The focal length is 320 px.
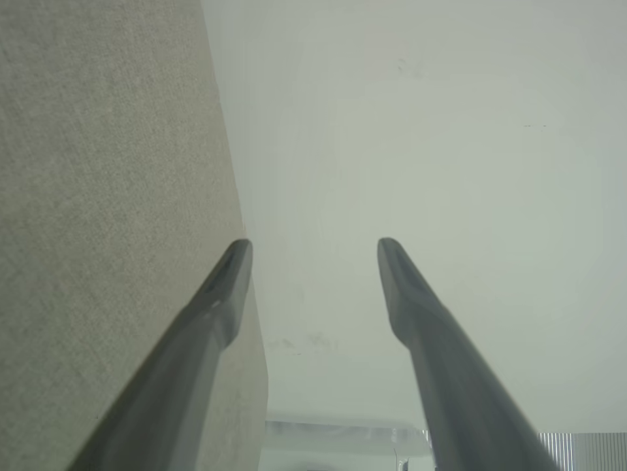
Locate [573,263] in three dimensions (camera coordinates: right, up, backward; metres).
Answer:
(0.601, -0.065, -0.704)

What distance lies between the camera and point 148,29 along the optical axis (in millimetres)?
211

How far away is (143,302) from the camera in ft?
0.707

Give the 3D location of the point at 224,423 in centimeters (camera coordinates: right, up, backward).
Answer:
(-10.3, -21.6, -37.2)

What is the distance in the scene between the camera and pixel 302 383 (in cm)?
107.2

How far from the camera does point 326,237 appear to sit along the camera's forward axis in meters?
0.713

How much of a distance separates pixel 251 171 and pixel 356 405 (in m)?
0.910

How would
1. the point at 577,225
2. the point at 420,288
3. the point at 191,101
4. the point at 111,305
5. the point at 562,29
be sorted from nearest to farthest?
the point at 420,288 < the point at 111,305 < the point at 191,101 < the point at 562,29 < the point at 577,225

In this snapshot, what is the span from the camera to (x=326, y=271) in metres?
0.776

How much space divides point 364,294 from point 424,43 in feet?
1.840

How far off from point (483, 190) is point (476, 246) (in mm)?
141

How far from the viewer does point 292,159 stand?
609 millimetres

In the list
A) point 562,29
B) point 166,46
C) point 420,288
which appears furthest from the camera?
point 562,29

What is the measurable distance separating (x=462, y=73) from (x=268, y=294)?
0.642 meters

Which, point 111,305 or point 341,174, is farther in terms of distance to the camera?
point 341,174

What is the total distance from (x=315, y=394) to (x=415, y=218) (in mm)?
757

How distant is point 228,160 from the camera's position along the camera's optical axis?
372 millimetres

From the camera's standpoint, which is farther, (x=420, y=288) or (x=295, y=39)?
(x=295, y=39)

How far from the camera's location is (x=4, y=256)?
12.8 centimetres

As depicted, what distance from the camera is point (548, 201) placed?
24.48 inches

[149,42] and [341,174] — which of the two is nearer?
[149,42]

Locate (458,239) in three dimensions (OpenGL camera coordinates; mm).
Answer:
(319, -9, -692)

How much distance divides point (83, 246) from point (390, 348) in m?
0.902
